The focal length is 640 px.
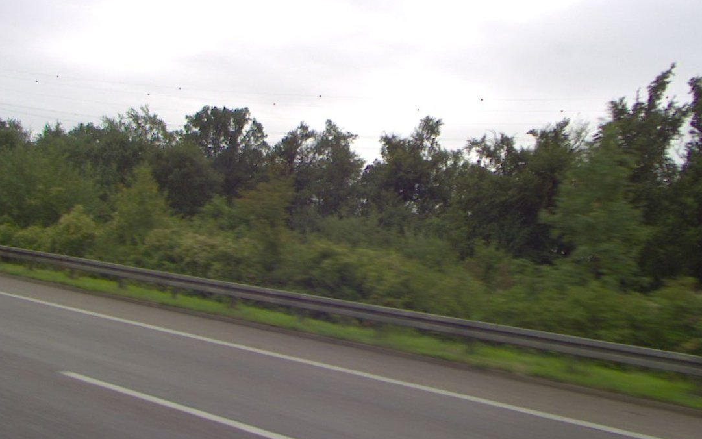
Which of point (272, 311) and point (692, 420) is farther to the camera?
point (272, 311)

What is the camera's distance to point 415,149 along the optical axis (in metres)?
73.2

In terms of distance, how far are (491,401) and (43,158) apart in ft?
90.6

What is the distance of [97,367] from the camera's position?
23.7 feet

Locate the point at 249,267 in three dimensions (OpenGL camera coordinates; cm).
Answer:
(-323, -147, -2021)

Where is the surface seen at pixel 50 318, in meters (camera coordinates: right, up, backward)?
(-5.24, -1.66, -10.80)

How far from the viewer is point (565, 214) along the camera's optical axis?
60.6 feet

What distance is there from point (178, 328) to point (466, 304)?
8.12 metres

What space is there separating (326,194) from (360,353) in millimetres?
59775

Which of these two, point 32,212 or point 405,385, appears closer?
point 405,385

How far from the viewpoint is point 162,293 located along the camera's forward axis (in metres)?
17.0

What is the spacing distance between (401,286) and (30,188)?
18321 mm

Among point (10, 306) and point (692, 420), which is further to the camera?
point (10, 306)

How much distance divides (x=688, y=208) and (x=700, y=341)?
34.2 m

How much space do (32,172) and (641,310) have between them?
2445cm

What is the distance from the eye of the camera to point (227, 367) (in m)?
8.52

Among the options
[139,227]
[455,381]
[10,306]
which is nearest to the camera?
[455,381]

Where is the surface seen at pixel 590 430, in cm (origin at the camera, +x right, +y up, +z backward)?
(282, -240, -757)

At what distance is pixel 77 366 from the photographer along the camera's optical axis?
7.20 m

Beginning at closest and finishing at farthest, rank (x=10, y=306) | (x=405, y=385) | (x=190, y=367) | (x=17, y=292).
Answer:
(x=190, y=367)
(x=405, y=385)
(x=10, y=306)
(x=17, y=292)

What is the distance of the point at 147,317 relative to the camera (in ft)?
42.7

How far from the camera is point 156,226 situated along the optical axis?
2287 cm

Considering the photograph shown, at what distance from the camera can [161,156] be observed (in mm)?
58308
